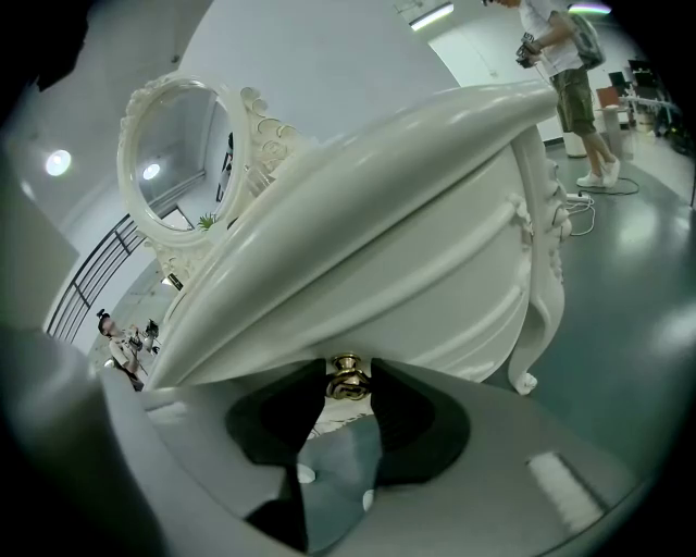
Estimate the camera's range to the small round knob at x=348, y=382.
4 in
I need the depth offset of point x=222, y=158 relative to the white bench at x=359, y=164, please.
12 in
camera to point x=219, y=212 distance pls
14 in
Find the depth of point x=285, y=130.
12 in
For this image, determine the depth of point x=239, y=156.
13 in
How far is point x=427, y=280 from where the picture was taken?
3 in
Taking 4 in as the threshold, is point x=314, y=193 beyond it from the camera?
no
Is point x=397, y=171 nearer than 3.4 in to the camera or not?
yes
